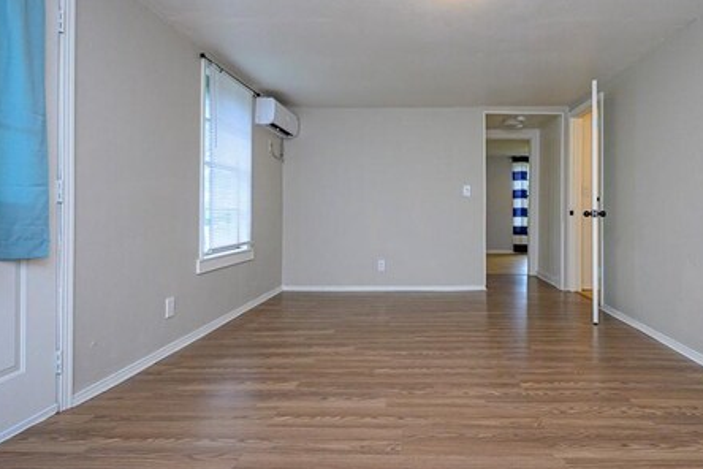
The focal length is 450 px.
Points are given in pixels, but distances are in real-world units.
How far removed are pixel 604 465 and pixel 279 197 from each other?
165 inches

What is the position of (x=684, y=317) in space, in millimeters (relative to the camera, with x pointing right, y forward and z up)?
(2129, 2764, -527)

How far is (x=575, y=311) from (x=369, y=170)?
8.65ft

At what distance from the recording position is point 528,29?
2832 mm

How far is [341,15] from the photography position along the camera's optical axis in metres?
2.67

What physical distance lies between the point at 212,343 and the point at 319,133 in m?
2.88

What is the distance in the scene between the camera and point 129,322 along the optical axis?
250cm

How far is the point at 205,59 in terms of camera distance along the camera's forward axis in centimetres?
329

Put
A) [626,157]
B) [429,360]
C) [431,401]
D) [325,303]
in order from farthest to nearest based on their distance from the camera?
[325,303] → [626,157] → [429,360] → [431,401]

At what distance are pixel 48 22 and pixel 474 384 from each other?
258 centimetres

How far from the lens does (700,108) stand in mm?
2574

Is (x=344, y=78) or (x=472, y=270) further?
(x=472, y=270)

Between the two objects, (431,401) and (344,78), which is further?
(344,78)

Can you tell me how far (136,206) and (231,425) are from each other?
4.38 ft

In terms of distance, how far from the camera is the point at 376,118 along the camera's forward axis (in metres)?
5.17

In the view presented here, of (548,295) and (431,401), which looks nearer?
(431,401)

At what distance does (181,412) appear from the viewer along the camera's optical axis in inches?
81.2

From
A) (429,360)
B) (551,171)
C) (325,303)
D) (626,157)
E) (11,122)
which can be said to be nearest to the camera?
(11,122)

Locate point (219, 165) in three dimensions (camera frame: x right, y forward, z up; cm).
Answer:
(-105, 359, 55)

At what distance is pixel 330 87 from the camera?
4339mm

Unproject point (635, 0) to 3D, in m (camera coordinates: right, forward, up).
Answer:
(1.60, 2.40, 1.31)

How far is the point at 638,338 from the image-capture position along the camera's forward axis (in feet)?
10.2

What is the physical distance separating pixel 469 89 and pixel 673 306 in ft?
8.42
